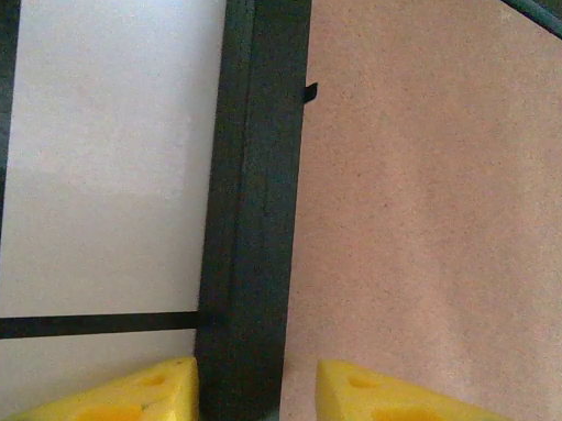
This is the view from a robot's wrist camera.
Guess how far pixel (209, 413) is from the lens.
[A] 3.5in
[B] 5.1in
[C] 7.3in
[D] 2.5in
[A]

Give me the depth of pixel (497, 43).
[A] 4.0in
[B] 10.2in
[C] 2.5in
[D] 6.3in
[D]

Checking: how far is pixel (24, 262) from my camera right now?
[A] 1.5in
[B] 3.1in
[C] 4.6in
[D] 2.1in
[B]

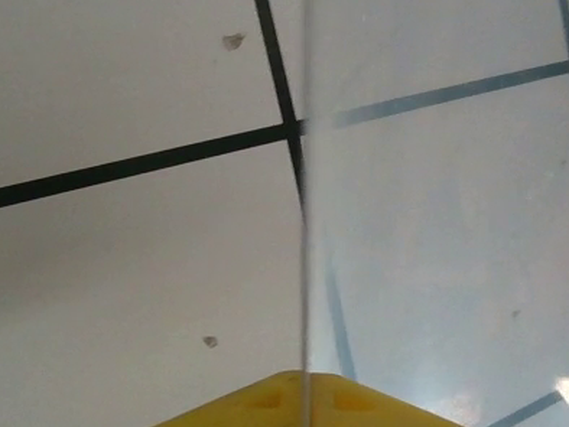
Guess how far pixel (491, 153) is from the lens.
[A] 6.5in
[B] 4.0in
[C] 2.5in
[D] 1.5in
[A]

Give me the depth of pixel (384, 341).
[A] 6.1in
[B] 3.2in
[A]

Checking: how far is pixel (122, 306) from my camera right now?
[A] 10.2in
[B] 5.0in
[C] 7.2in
[B]

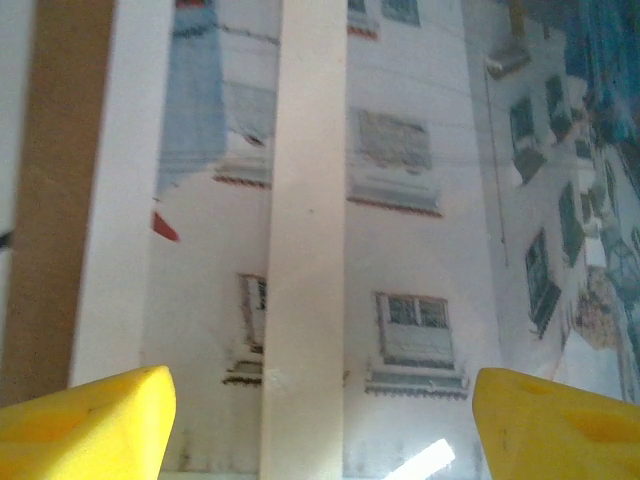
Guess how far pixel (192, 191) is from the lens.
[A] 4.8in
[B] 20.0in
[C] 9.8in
[A]

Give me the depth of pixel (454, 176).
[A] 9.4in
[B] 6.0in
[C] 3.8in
[B]

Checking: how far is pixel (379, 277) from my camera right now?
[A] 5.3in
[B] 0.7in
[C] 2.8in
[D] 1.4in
[A]

